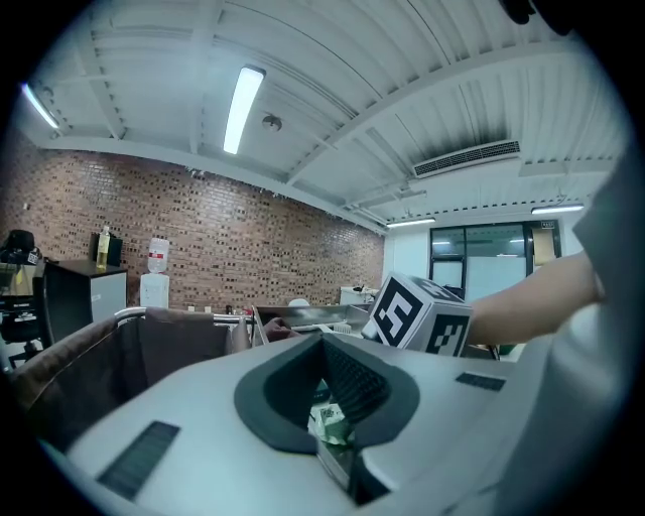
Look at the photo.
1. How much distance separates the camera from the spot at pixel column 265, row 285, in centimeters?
It's 316.0 cm away.
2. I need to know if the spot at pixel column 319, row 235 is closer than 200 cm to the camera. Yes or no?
no
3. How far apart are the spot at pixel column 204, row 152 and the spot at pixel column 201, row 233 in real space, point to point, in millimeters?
approx 1738 mm
